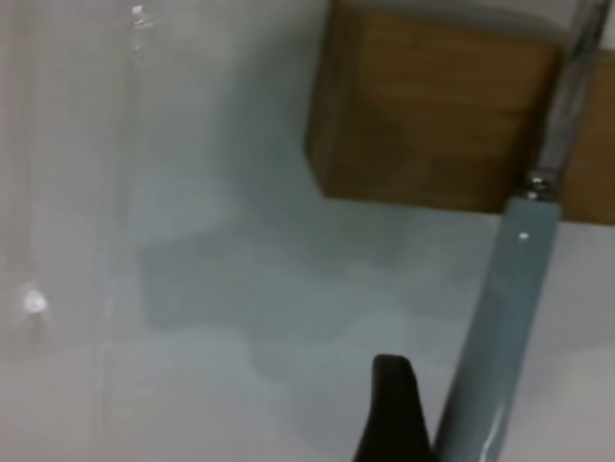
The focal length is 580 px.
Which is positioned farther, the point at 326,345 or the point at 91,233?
the point at 326,345

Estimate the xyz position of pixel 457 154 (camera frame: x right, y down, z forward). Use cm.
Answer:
(2.9, -1.5, 11.0)

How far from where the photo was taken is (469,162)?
0.111 metres

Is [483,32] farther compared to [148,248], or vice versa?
[148,248]

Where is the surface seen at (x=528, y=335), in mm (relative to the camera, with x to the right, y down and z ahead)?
(42, 19, 110)

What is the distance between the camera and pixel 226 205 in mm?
141

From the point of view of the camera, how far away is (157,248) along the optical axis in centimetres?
14.3

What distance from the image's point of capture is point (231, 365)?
0.161 meters

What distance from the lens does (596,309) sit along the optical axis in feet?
0.567

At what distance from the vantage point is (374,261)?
15.4 cm

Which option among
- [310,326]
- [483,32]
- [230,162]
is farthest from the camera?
[310,326]

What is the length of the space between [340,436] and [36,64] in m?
0.130

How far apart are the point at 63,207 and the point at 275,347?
0.215 ft

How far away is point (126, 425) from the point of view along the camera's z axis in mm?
164

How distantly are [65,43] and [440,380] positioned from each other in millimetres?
133

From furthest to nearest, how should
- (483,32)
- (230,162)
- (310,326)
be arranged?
(310,326), (230,162), (483,32)

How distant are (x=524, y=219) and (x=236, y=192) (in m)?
0.065

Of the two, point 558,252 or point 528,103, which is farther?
point 558,252

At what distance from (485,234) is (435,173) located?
0.051m

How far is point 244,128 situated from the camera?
13.3 centimetres

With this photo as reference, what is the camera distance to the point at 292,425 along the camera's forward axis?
0.571 ft

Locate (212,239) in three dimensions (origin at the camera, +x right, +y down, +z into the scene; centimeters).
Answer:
(-2.2, 0.1, 14.4)

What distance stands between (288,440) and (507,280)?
96 millimetres
